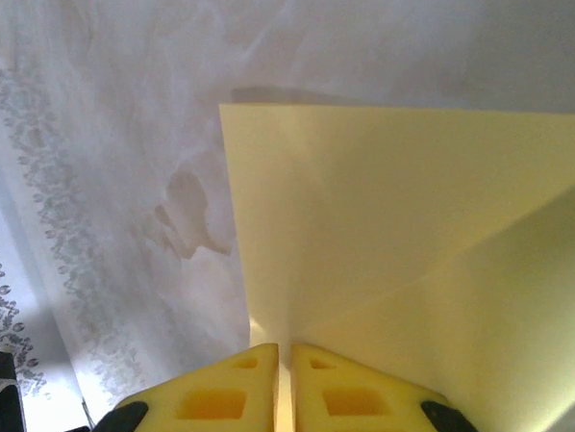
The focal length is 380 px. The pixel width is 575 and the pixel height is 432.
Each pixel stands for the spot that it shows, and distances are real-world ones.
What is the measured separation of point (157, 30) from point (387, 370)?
0.100 meters

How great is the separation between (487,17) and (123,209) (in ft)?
0.504

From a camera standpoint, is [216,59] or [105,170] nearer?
[216,59]

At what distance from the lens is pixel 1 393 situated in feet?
0.348

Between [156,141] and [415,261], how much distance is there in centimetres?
9.1

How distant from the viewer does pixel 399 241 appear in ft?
0.204

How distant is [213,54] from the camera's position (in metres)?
0.085

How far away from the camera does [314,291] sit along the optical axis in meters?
0.082

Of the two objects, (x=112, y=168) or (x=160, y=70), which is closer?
(x=160, y=70)

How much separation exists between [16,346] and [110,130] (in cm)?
56.4

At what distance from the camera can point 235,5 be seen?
7.6cm

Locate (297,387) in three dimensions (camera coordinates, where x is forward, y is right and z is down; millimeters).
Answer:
(72, 2, 33)

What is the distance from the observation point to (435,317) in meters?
0.061

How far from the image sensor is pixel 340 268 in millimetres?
74

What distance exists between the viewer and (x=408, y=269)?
6.3 cm

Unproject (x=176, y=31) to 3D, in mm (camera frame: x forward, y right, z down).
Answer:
(94, -28, -46)

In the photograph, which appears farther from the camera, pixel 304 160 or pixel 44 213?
pixel 44 213

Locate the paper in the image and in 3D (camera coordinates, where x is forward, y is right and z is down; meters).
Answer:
(391, 206), at (0.061, 0.017, -0.002)
